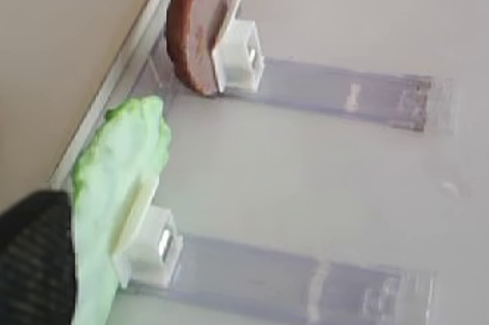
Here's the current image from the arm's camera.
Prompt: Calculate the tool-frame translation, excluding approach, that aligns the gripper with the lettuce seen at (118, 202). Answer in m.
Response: left by 0.072, then down by 0.090

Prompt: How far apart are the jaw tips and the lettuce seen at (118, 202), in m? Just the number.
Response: 0.199

